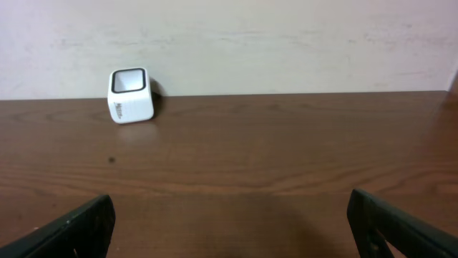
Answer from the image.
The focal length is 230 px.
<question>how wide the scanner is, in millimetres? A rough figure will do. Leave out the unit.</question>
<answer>90</answer>
